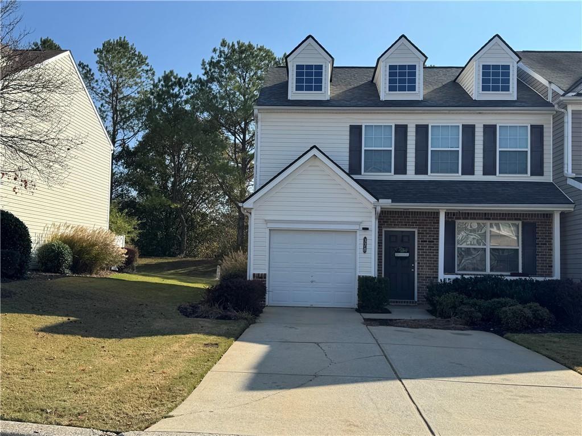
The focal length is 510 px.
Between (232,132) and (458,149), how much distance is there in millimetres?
20937

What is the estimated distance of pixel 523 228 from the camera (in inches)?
620

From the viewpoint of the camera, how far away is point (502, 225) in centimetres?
1593

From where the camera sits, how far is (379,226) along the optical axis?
51.9ft

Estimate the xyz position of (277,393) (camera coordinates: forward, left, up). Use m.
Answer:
(6.42, 0.16, -2.20)

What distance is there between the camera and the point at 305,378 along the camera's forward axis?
711cm

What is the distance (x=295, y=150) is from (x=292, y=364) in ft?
31.8

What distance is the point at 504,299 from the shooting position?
1229 centimetres

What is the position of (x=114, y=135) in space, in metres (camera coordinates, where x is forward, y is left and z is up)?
(36.38, 12.56, 5.85)

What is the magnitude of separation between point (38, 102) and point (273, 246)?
8021 mm

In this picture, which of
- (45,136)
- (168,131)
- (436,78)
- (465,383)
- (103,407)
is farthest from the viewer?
(168,131)

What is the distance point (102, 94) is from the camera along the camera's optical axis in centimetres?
3603

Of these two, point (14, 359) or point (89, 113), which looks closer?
point (14, 359)

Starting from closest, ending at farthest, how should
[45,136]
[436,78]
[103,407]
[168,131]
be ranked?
[103,407] → [45,136] → [436,78] → [168,131]

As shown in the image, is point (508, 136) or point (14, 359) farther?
point (508, 136)

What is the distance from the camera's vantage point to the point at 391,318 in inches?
506

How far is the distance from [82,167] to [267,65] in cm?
1742

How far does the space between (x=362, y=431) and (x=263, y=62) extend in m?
32.2

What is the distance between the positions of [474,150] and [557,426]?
39.9ft

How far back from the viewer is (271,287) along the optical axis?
48.7ft

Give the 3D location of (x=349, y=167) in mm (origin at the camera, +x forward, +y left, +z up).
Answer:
(16469, -1883, 1627)

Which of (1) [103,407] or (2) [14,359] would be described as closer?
(1) [103,407]

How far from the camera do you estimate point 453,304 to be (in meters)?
12.8
